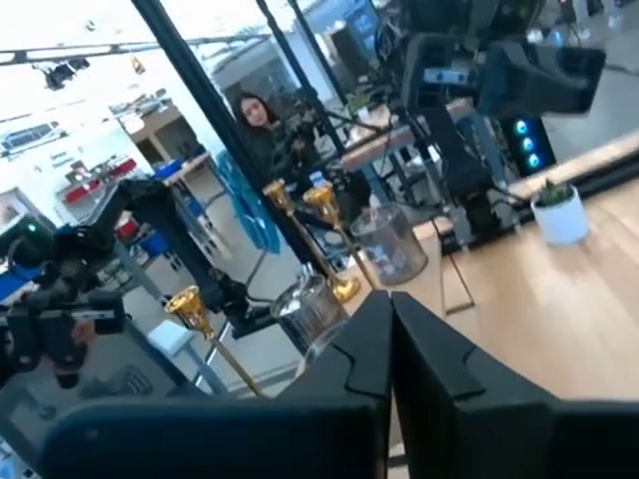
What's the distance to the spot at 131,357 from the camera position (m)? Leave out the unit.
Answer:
1.598
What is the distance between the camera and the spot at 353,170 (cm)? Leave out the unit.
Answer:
219.9
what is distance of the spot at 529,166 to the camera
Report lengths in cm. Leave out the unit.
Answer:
270.6
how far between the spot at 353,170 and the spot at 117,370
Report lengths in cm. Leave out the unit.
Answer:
135.2
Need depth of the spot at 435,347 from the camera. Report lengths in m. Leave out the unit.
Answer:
0.073
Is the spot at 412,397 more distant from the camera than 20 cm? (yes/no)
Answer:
No
